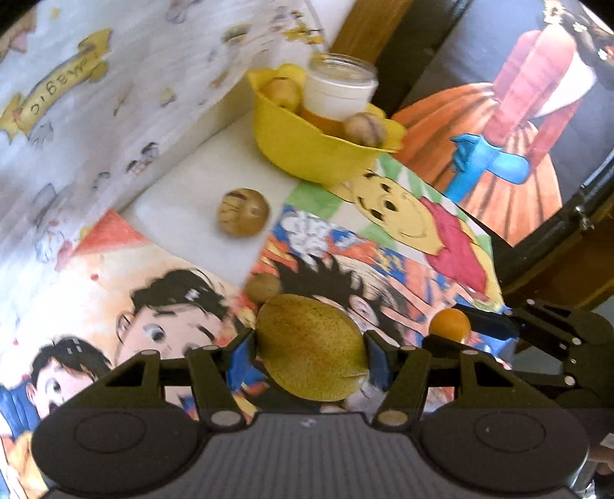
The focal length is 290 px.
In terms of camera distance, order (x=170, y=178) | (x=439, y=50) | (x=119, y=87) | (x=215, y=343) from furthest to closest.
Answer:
(x=439, y=50), (x=170, y=178), (x=215, y=343), (x=119, y=87)

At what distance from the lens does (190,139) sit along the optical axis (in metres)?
0.281

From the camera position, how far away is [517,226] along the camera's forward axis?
27.80 inches

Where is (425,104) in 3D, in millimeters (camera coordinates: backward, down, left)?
(-551, -380, -271)

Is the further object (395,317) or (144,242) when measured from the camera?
(395,317)

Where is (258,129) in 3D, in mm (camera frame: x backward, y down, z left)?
(-307, -162, 60)

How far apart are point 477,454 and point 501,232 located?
3.010 ft

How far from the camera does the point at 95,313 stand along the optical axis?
17.0 centimetres

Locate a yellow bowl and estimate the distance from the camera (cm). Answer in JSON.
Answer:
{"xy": [307, 154], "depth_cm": 29.3}

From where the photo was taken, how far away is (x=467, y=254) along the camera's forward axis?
0.427 meters

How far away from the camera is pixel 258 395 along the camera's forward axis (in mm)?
193

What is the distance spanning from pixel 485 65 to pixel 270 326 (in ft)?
2.279

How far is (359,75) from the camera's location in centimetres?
25.7

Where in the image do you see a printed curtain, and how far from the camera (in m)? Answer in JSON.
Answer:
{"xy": [115, 96], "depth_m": 0.110}

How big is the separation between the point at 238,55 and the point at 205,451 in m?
0.288

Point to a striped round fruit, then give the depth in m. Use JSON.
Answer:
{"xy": [243, 212], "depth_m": 0.239}

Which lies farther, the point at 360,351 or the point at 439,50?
the point at 439,50

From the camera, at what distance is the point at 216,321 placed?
0.213 metres

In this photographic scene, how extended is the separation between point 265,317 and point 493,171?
751 mm

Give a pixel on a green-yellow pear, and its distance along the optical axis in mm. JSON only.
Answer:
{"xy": [312, 347], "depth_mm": 124}

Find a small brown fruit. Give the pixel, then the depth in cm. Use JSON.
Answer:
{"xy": [263, 288], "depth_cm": 22.7}

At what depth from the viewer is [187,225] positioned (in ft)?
0.814

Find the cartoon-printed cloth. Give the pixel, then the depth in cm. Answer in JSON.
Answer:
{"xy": [422, 246], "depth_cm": 37.5}
